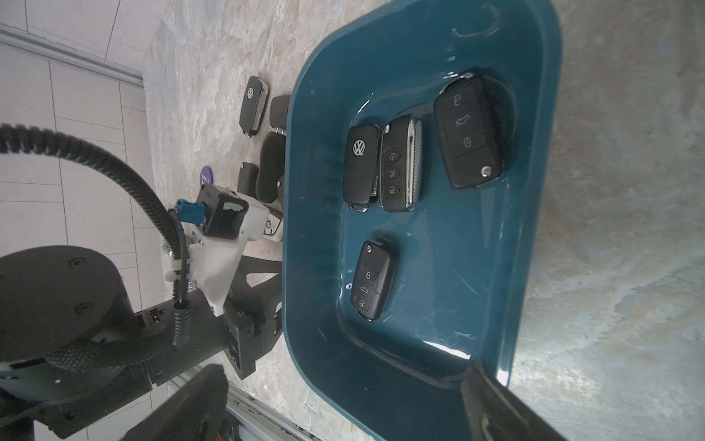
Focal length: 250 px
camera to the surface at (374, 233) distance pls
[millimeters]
Roughly 230 mm from the viewpoint.
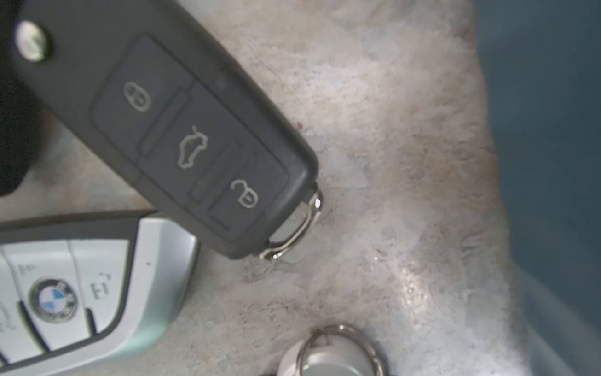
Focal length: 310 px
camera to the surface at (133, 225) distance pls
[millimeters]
Roughly 77 mm from the viewpoint.
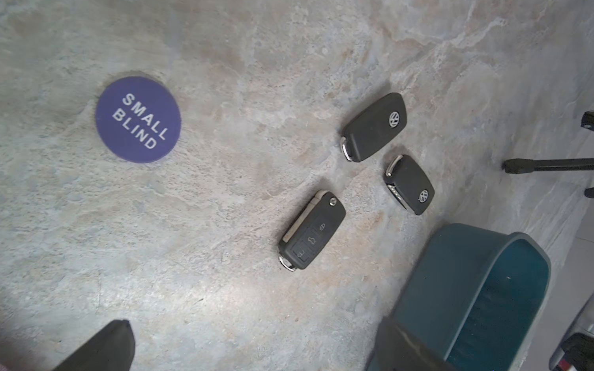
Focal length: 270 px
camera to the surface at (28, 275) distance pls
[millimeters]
Roughly 130 mm from the viewpoint.
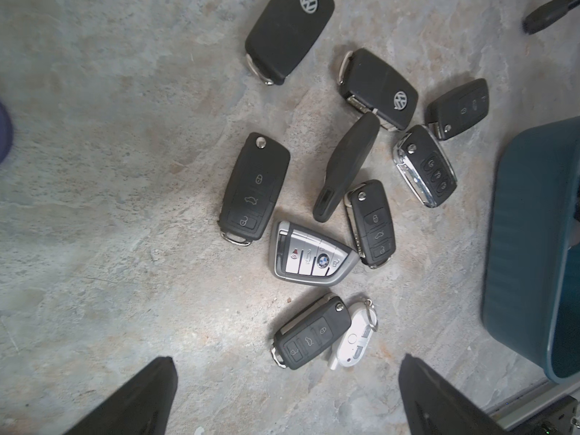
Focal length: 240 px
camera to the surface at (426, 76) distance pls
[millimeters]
Roughly 209 mm from the viewpoint.
